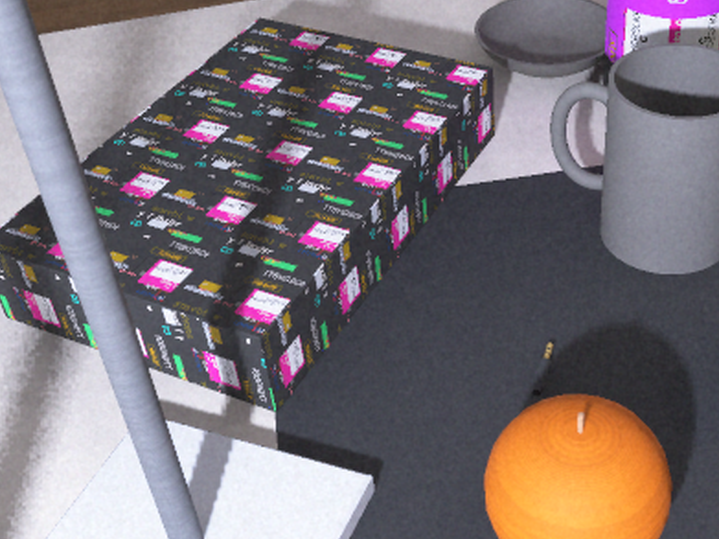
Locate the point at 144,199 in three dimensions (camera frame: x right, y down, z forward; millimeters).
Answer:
(-122, -40, 638)

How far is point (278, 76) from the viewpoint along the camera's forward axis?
0.73m

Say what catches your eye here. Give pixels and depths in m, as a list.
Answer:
- mug [666,159]: 0.574 m

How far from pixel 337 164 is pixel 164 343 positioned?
0.483 feet

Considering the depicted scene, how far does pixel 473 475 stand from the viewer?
1.743 feet

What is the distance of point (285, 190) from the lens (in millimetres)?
632

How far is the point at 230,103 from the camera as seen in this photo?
2.325 feet

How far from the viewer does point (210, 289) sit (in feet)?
1.88

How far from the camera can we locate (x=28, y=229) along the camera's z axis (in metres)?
0.63

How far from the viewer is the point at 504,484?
17.80 inches

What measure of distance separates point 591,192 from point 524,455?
11.32 inches

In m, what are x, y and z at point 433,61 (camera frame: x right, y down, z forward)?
(0.049, -0.140, 0.727)

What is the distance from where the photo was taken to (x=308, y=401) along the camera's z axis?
1.906 feet
